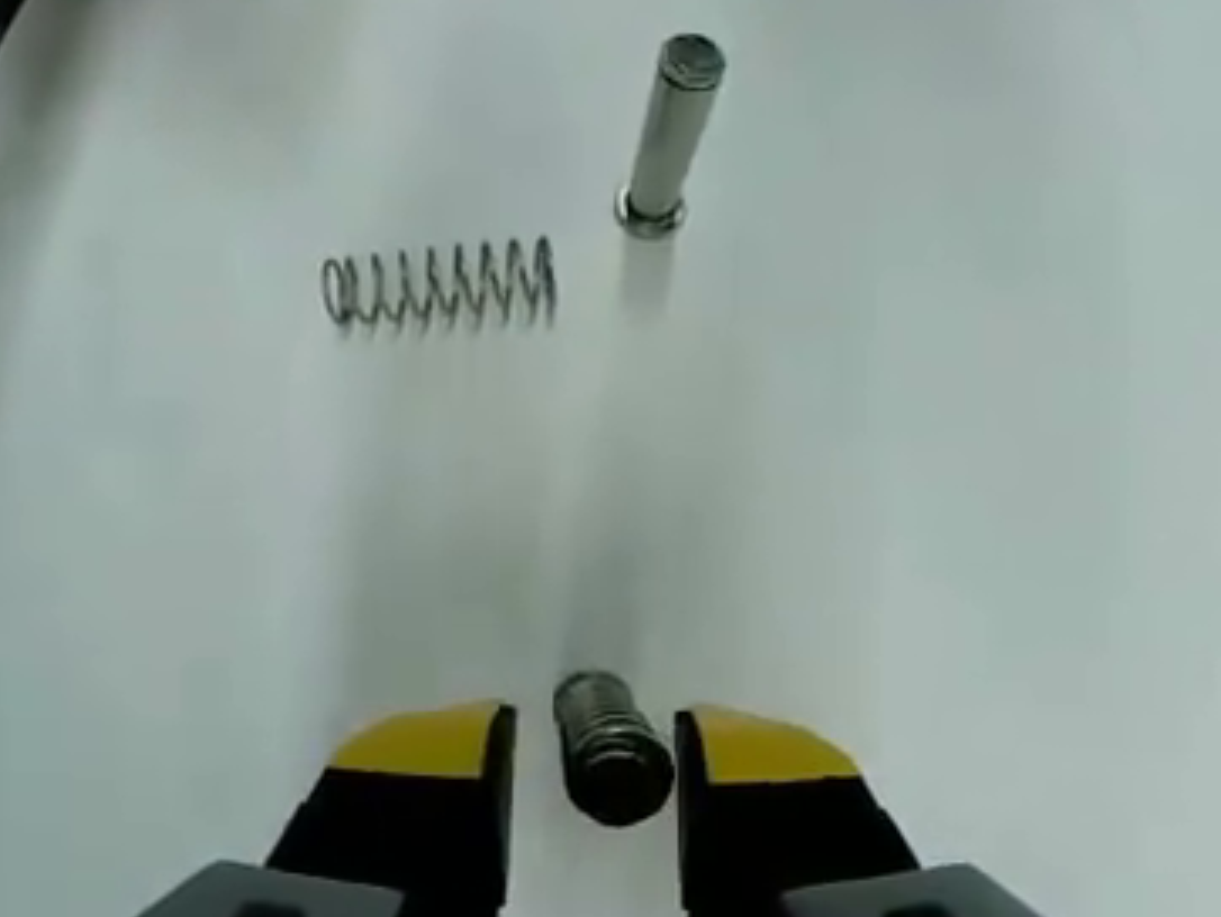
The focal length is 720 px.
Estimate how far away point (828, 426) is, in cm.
15.9
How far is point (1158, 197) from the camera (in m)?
0.18
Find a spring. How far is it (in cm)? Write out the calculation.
Position in the image: (504, 284)
Edge pixels: (321, 290), (554, 277)
Size in the image = sqrt((554 - 321)**2 + (290 - 277)**2) = 233 px
True size ~ 5.6 cm
Depth = focal length * true size / size in the image = 720 * 5.6 / 233 = 17.3 cm
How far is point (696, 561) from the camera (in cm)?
15.1
